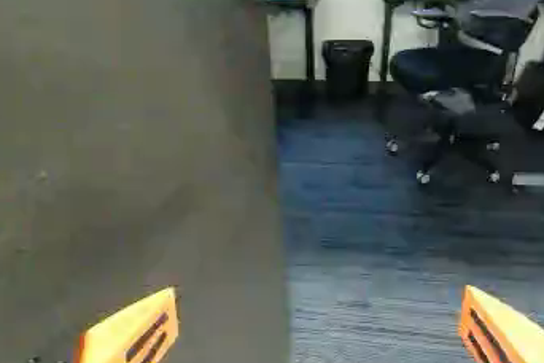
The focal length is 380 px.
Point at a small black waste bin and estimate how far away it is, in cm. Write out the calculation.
Location: (347, 56)
Edge pixels: (326, 70), (368, 70)
Size in the image = 368 − 326 = 42 px
Real size ≈ 30.5 cm
Depth = focal length × real size / size in the image = 380 × 30.5 / 42 = 276.0 cm
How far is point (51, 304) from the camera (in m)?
0.235
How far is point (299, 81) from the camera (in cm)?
309.3
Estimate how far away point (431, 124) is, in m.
2.287
